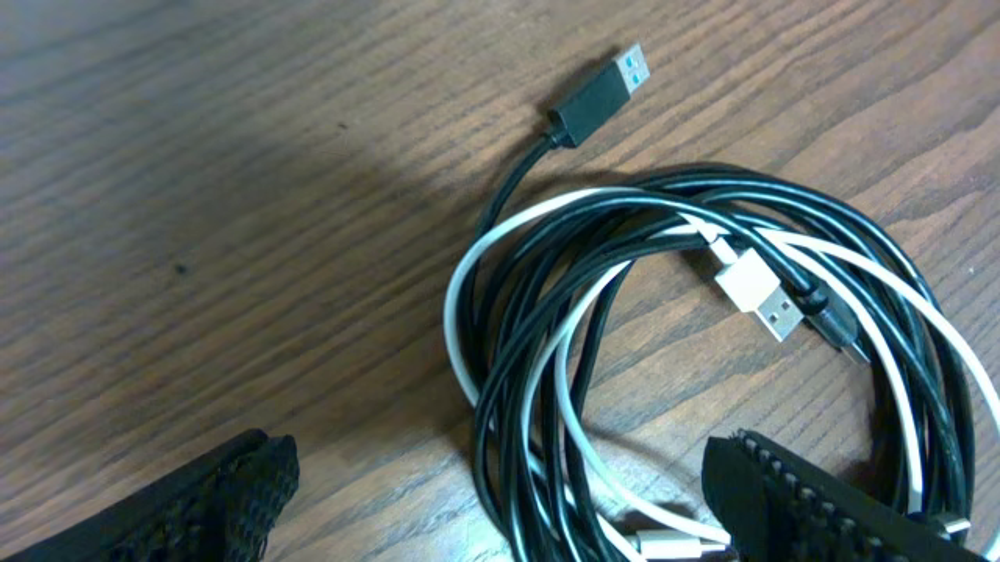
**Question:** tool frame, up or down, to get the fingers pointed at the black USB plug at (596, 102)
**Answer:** Up

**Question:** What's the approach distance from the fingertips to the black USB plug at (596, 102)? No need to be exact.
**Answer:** 10 cm

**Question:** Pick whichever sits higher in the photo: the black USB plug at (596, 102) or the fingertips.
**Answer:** The black USB plug at (596, 102)

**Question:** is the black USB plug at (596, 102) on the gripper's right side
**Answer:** Yes

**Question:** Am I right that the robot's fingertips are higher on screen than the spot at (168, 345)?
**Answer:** No

